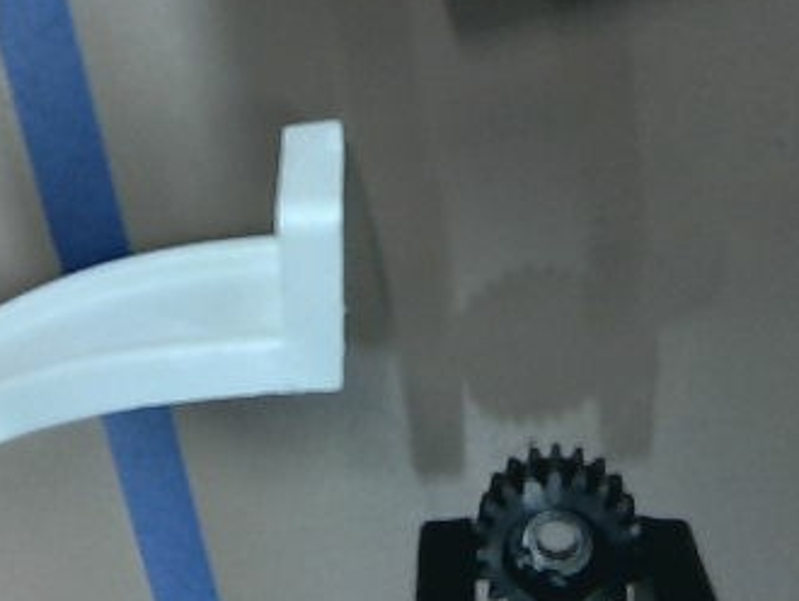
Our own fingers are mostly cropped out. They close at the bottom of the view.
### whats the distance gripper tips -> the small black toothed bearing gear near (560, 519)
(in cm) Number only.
1.6

